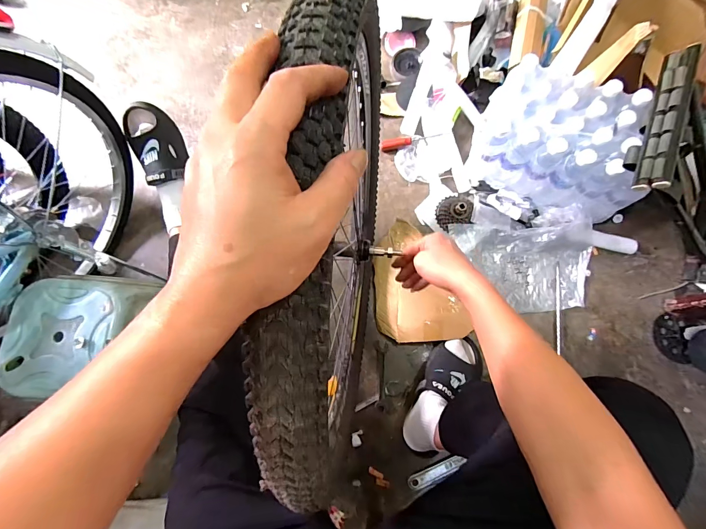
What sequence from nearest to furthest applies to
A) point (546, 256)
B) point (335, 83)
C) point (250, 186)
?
point (250, 186)
point (335, 83)
point (546, 256)

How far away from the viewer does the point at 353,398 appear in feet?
2.156

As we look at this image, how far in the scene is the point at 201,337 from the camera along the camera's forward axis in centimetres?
17.1

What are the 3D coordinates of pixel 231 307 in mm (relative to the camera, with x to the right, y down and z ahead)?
(-61, 22, 174)

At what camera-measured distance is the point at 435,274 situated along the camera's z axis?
47.1 cm

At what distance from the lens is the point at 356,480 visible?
0.764 m

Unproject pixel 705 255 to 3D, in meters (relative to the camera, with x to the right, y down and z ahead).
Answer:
(0.851, -0.021, 0.833)

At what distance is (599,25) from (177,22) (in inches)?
47.42

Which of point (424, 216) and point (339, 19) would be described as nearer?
point (339, 19)

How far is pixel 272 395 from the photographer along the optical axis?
224 mm

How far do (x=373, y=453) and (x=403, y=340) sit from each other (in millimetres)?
260

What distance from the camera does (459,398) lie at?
629 millimetres

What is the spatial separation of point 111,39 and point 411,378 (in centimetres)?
134.8

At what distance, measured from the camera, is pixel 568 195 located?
2.690 feet

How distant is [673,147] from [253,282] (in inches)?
31.20

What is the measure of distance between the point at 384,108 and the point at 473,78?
26.1cm

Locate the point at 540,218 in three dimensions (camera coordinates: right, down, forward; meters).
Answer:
(0.480, -0.119, 0.883)

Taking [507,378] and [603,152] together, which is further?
[603,152]

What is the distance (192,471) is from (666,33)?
1436 millimetres

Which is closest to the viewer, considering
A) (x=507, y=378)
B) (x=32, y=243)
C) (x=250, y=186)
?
(x=250, y=186)

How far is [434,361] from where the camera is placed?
783mm

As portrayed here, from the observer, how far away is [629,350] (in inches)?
32.77
